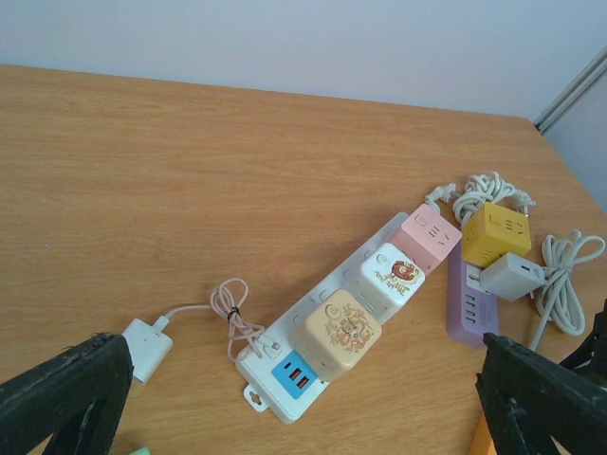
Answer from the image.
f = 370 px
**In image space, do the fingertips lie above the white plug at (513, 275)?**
No.

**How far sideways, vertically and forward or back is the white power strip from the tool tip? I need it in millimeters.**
The end effector reaches the white power strip with its fingertips after moving 36 mm to the left, 212 mm down and 164 mm forward.

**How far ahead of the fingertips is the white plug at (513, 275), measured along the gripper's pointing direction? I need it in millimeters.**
Depth-wise, along the approach, the white plug at (513, 275) lies in front of the fingers by 294 mm.

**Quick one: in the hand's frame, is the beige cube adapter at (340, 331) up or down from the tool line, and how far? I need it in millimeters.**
In the gripper's frame, the vertical correction needed to align with the beige cube adapter at (340, 331) is 149 mm down.

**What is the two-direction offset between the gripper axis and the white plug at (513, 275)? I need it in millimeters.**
To center the white plug at (513, 275) on the tool axis, the gripper moves 244 mm to the right and 169 mm down.

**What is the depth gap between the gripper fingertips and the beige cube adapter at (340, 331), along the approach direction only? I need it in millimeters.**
The forward distance from the fingertips along the gripper's pointing direction to the beige cube adapter at (340, 331) is 175 mm.

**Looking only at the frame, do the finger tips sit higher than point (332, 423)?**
Yes.

